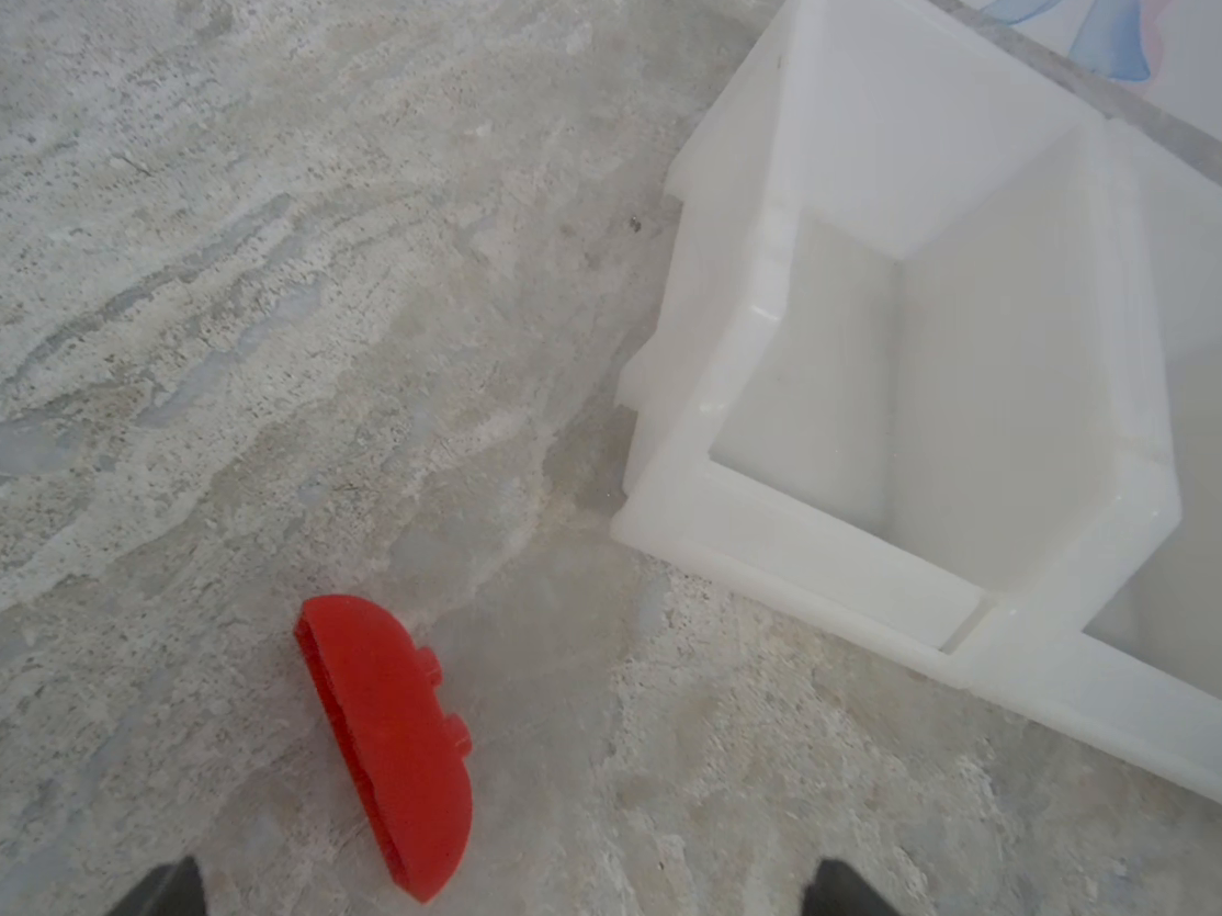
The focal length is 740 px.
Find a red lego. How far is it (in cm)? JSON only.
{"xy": [388, 750], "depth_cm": 15.9}
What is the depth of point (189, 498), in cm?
19.3
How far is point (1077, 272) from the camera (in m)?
0.225
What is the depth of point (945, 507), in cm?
24.0
